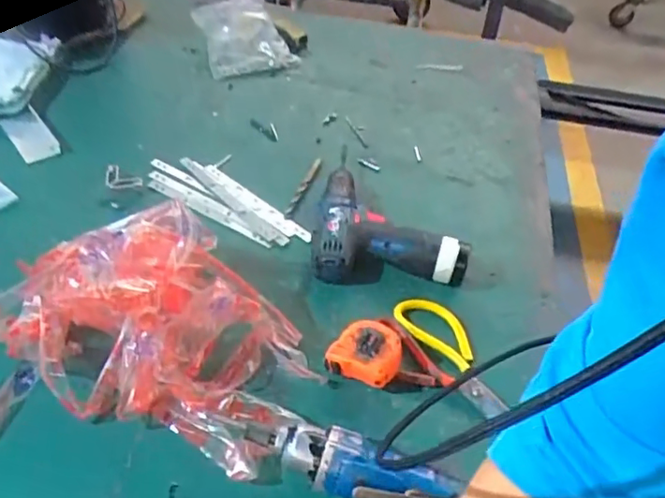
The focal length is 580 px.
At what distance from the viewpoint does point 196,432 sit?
538mm

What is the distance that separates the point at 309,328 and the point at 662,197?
0.448 meters

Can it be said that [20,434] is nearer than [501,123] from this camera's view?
Yes

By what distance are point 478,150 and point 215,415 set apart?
613mm

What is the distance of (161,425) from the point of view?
0.543m

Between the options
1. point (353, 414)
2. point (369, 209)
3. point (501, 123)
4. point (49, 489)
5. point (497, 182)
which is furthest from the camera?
point (501, 123)

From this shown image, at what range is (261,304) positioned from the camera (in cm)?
60.2

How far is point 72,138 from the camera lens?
2.690 ft

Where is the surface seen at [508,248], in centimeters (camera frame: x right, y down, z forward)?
(22.9, -0.1, 75.8)

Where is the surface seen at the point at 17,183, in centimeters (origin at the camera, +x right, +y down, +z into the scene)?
(-41.3, -8.7, 74.8)

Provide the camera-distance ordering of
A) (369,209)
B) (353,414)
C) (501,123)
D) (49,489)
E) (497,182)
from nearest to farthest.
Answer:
1. (49,489)
2. (353,414)
3. (369,209)
4. (497,182)
5. (501,123)

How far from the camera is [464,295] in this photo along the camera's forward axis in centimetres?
68.9

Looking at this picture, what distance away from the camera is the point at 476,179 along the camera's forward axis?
86.0cm

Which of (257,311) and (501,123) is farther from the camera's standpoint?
(501,123)

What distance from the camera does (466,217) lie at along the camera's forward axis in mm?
785

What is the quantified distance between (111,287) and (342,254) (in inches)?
10.23

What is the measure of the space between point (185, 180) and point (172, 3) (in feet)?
1.380

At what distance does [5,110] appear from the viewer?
83.7 centimetres

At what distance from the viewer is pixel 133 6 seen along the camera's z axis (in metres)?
1.023

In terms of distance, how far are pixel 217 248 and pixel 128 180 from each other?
186 mm

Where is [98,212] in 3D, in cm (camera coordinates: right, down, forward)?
(-29.7, -4.6, 72.7)

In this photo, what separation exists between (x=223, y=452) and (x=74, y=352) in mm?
204

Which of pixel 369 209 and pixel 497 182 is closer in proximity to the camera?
pixel 369 209
